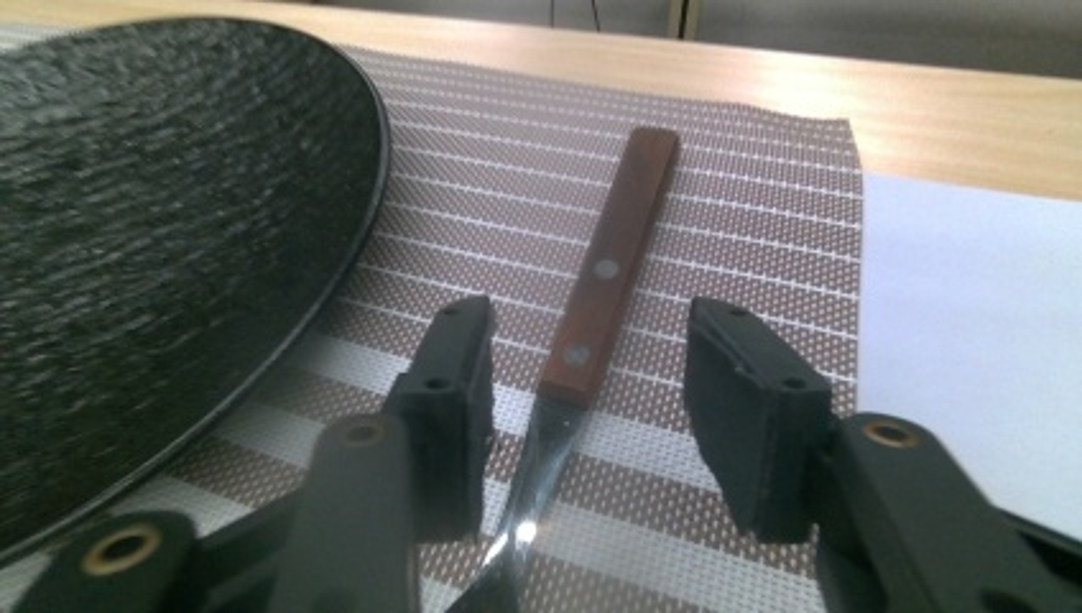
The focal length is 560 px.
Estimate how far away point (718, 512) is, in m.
0.11
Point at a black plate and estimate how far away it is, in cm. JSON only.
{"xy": [197, 134], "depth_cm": 18.1}
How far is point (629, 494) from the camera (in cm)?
11.4
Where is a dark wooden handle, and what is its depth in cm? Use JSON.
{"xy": [572, 376], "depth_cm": 12.5}
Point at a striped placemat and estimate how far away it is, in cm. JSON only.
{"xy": [509, 141], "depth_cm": 18.5}
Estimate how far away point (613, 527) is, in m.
0.11
